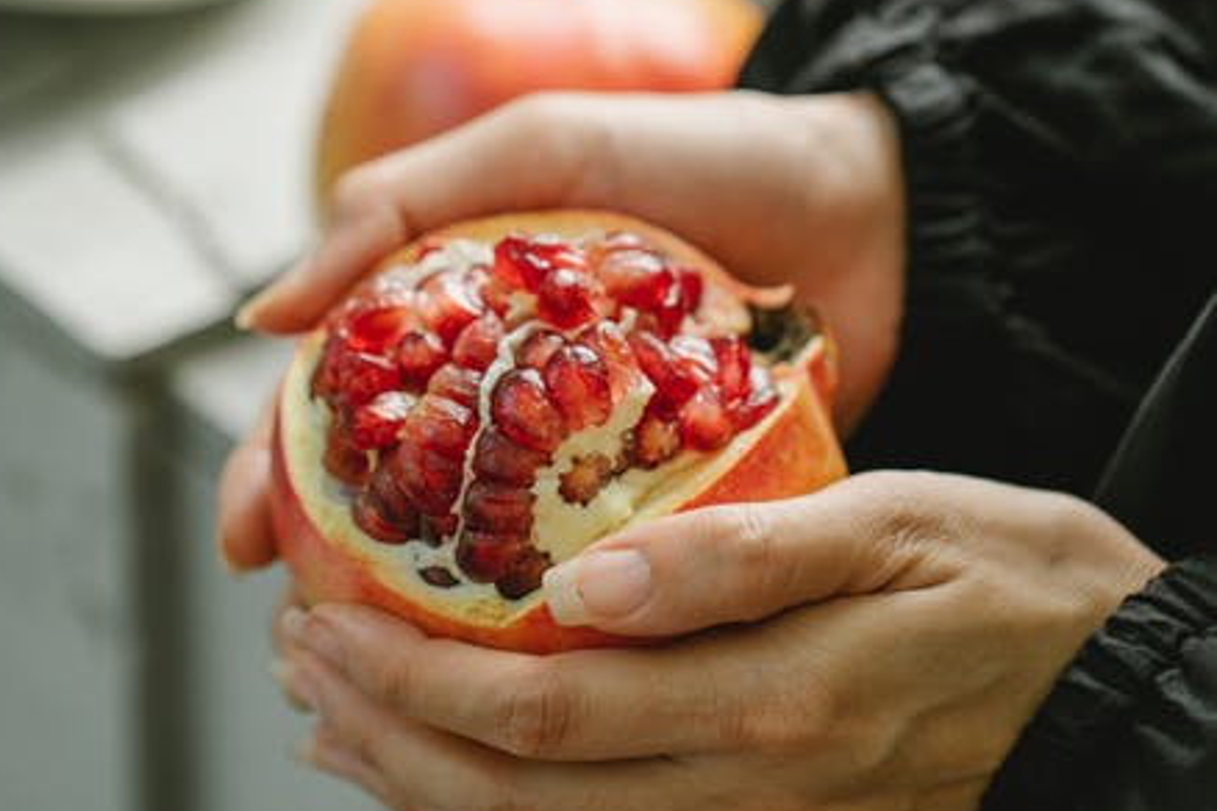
8 inches wide hole, the opened pomegranate at (534, 417) pass or not
Write 1 for yes and 0 for no.
1
